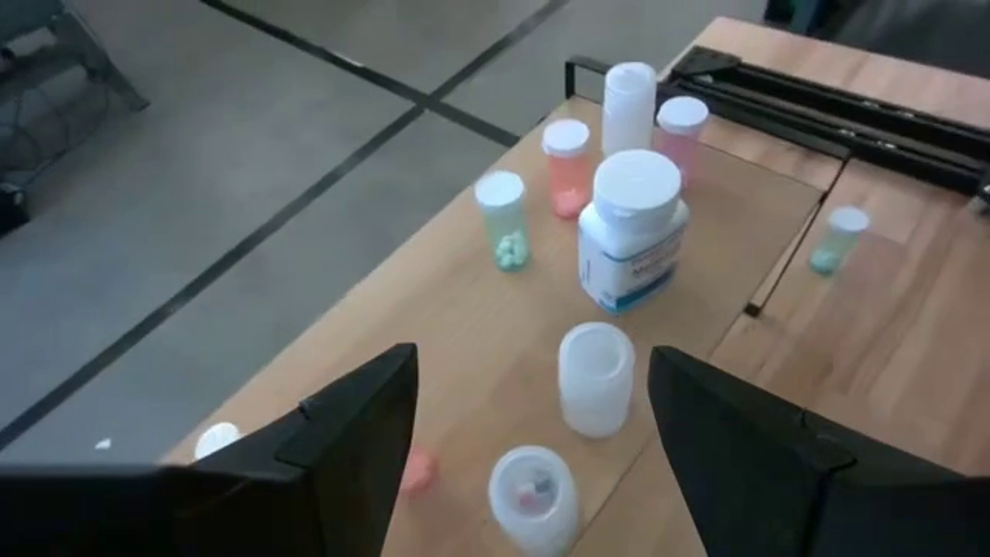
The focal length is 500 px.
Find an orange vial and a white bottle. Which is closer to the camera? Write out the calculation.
Orange vial: at (565, 133), depth ~ 28.9 cm
White bottle: at (634, 217), depth ~ 22.5 cm
Comparison: 22.5 < 28.9
Answer: white bottle
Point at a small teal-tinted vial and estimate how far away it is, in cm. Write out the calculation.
Position in the image: (500, 187)
Opposite edges: (484, 225), (525, 217)
Size in the image = sqrt((525 - 484)**2 + (225 - 217)**2) = 42 px
True size ~ 2.4 cm
Depth = focal length * true size / size in the image = 500 * 2.4 / 42 = 28.6 cm
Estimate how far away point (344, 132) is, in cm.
203.0
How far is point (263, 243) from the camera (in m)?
1.74
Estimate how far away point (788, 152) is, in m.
0.53
